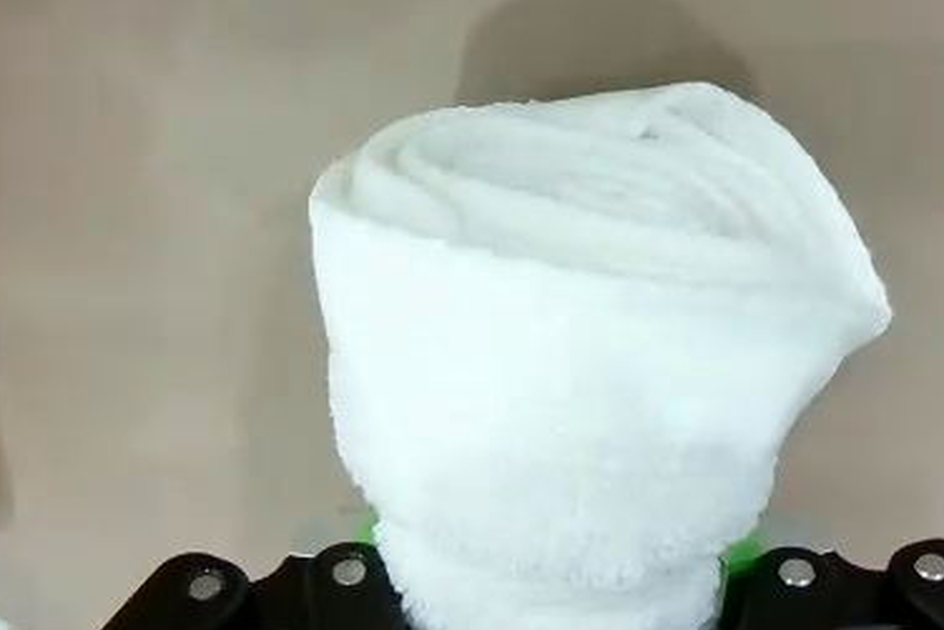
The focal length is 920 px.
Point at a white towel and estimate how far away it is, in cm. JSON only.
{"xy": [596, 297], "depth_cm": 9.6}
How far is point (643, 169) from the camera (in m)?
0.11
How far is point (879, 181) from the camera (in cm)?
16.1
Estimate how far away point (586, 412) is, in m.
0.10
